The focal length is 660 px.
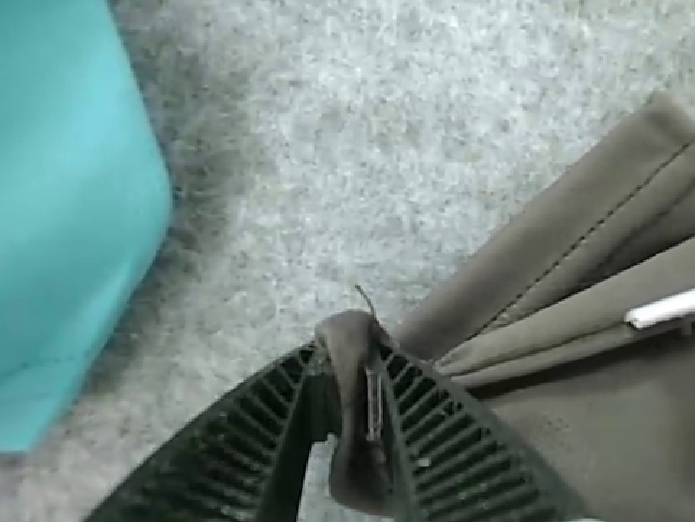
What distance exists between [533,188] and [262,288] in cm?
6.1

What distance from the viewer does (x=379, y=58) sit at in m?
0.139

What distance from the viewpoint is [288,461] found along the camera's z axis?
0.332ft

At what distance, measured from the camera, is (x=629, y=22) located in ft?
0.461

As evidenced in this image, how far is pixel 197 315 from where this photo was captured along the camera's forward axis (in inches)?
5.34

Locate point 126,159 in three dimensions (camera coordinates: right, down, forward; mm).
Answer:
(-36, -16, 108)

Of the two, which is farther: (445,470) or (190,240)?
(190,240)

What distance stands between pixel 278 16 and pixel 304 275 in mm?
55

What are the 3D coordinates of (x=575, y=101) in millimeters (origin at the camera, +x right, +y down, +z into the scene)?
(49, -34, 139)

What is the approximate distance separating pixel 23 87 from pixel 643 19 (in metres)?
0.123

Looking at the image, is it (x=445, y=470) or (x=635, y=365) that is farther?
(x=635, y=365)

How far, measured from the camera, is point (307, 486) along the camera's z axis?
0.433 ft

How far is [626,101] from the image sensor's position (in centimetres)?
13.9

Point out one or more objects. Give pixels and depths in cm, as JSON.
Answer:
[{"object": "teal cloth", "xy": [28, 178], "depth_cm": 10.0}]

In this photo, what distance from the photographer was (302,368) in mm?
117

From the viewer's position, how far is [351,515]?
13.2cm

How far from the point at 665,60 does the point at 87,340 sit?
5.10 inches

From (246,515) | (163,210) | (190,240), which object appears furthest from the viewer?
(190,240)
